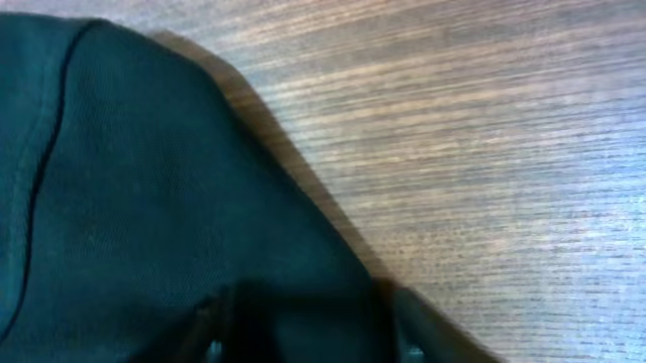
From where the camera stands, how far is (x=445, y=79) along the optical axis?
0.300 feet

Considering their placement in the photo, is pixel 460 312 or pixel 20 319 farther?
pixel 20 319

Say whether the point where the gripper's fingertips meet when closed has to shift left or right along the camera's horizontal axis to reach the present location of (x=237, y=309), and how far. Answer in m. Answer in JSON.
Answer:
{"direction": "left", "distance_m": 0.025}

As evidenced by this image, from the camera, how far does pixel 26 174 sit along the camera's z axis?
10.8cm

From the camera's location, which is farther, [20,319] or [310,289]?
[20,319]

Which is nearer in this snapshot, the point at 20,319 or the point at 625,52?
the point at 625,52

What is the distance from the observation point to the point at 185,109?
0.101m

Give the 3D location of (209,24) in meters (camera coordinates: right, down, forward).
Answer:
(-0.037, -0.052, 0.109)

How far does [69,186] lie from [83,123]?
22 millimetres

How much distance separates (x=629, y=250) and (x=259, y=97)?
11.0cm

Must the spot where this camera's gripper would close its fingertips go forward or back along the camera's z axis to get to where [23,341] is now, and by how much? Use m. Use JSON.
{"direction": "forward", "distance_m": 0.020}

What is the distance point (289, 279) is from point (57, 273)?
0.269 feet

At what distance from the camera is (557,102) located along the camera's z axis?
8.5 centimetres

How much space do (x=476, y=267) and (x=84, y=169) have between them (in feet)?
0.414

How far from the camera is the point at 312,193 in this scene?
103mm

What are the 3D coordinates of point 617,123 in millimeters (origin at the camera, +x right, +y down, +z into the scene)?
(75, -15, 82)

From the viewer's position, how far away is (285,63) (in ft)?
0.337

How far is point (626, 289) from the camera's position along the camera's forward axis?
0.083 m

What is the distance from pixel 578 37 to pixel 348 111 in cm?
6.2

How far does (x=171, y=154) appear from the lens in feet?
0.335

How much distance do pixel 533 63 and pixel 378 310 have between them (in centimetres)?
8.0

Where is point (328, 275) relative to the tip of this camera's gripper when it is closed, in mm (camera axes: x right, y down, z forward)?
(3, -8, -2)

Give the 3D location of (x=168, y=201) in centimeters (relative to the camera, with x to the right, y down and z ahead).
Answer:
(-4.8, 0.6, 10.3)

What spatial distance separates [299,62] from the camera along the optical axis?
10.2 cm

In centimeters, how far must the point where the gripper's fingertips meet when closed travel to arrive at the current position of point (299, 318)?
0.8
